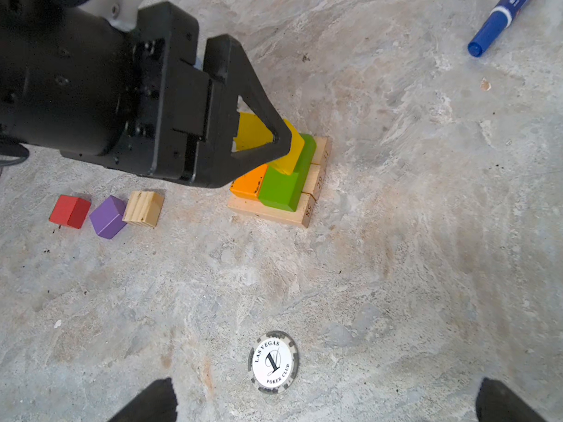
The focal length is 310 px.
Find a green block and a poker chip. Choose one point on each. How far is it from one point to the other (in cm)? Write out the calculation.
Green block: at (280, 190), depth ≈ 24.8 cm
Poker chip: at (273, 361), depth ≈ 23.2 cm
Difference in the image plane ≈ 12.0 cm
Depth difference = 24.8 − 23.2 = 1.6 cm
Total distance = √(difference in the image plane² + depth difference²) = √(12.0² + 1.6²) = 12.1 cm
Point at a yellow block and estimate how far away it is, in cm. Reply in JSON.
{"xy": [295, 152], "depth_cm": 23.2}
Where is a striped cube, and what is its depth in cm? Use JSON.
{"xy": [142, 207], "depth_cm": 30.3}
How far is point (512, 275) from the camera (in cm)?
21.0
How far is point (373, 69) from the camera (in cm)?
29.7
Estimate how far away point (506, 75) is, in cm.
25.7
